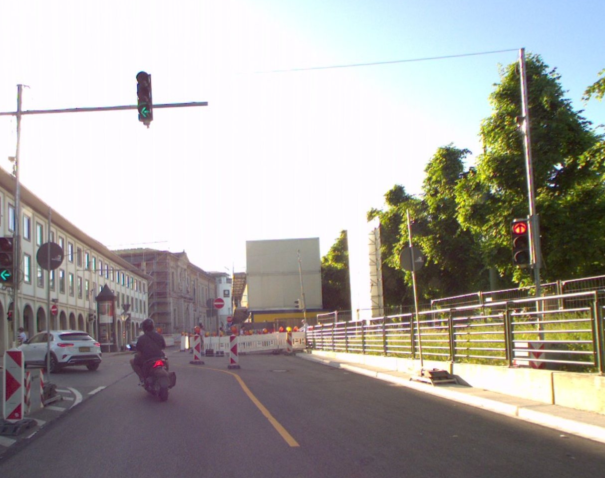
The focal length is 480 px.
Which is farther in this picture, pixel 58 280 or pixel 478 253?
pixel 58 280

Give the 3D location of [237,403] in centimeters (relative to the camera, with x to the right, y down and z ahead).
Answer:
(-122, 304, 874)

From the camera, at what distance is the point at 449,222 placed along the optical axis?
26.5 metres

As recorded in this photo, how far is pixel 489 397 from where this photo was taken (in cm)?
916

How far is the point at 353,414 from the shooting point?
25.9 feet

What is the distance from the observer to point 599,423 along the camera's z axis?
6973 millimetres

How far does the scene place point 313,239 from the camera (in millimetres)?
41349

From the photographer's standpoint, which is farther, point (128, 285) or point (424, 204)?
point (128, 285)

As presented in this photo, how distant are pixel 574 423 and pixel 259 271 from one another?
33.7 m

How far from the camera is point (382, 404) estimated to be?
9.03 metres

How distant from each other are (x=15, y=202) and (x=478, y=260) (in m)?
22.5

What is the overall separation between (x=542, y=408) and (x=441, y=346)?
4272mm

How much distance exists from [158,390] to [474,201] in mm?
15689

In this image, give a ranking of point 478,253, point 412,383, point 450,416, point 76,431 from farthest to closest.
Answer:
point 478,253, point 412,383, point 450,416, point 76,431

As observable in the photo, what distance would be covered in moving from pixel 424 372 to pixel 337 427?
5.12 m

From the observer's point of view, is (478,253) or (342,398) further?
(478,253)

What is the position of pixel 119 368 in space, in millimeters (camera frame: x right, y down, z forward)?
(-6708, 4629, 16420)

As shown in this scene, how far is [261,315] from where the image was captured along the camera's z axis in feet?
120

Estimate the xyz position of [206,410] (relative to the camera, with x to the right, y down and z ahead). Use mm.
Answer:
(-1651, 2928, 7965)

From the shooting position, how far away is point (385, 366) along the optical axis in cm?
1513

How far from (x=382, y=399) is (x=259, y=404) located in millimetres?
2450

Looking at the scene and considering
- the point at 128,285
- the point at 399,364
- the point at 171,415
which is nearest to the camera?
the point at 171,415

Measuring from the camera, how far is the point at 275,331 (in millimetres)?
31991
